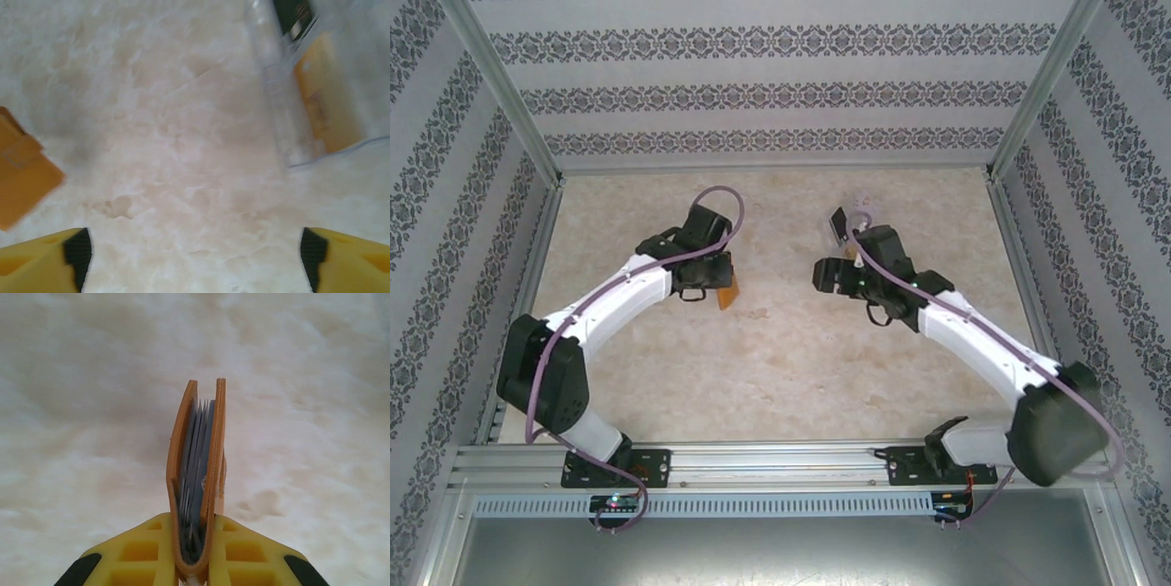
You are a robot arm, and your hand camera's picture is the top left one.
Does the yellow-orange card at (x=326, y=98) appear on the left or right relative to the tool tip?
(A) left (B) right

B

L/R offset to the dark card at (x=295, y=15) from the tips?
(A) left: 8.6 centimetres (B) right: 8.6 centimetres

B

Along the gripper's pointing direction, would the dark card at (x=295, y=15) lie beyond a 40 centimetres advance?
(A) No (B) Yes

A

